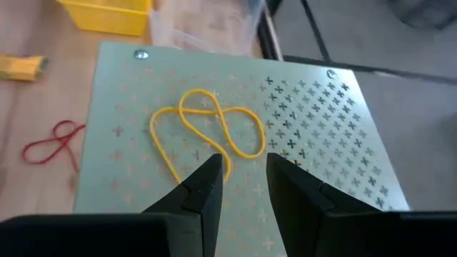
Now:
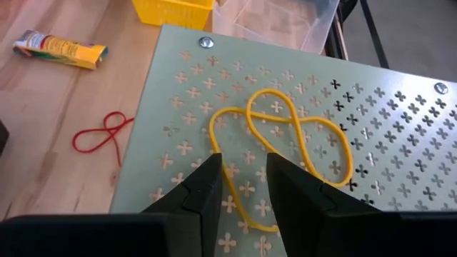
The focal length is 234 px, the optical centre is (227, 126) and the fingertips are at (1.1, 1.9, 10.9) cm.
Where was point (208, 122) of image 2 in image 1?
[148, 121]
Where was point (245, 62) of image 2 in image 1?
[176, 68]
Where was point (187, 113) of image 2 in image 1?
[130, 117]
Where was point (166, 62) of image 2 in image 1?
[109, 76]
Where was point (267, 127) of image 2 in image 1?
[198, 120]
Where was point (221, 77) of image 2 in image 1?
[156, 83]
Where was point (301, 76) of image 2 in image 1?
[223, 75]
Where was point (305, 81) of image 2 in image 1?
[227, 78]
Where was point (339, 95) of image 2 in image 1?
[254, 87]
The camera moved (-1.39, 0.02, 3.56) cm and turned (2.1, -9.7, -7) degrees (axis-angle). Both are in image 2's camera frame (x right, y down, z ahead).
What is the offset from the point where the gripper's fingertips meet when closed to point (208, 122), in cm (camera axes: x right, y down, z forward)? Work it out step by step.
Match in image 1: (148, 121)
Lens distortion: small
Without the rotation = (148, 121) rotated by (-2.1, 9.7, 7) degrees = (191, 123)
Disparity in x = 191 − 208 = -17 px
Pixels from centre = 191 − 227 = -36 px
Depth = (focal length × move right − pixels from centre × move ahead) / disparity = (234 × (-1.39) − (-36) × 3.56) / (-17) = (-325.26 − (-128.16)) / (-17) = -197.1 / (-17) = 11.6 cm
Right of the camera = (x − centre x) × depth / focal length = (208 − 227) × 11.6 / 234 = -0.9 cm
Down from the camera = (y − centre y) × depth / focal length = (122 − 126) × 11.6 / 234 = -0.2 cm
Offset = (right, down, depth) − fingertips = (-0.9, -0.2, 11.6) − (1.1, 1.9, 10.9) = (-2.0, -2.1, 0.7) cm
Would the fingertips close on that exact spot? maybe
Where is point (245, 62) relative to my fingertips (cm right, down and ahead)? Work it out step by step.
Match in image 1: (176, 68)
Lens distortion: small
Without the rotation = (176, 68) rotated by (-2.1, 9.7, 7) degrees = (223, 75)
Disparity in x = 223 − 245 = -22 px
Pixels from centre = 223 − 227 = -4 px
Depth = (focal length × move right − pixels from centre × move ahead) / disparity = (234 × (-1.39) − (-4) × 3.56) / (-22) = (-325.26 − (-14.24)) / (-22) = -311.02 / (-22) = 14.1 cm
Right of the camera = (x − centre x) × depth / focal length = (245 − 227) × 14.1 / 234 = 1.1 cm
Down from the camera = (y − centre y) × depth / focal length = (62 − 126) × 14.1 / 234 = -3.9 cm
Offset = (right, down, depth) − fingertips = (1.1, -3.9, 14.1) − (1.1, 1.9, 10.9) = (0.0, -5.8, 3.2) cm
Would the fingertips close on that exact spot? no
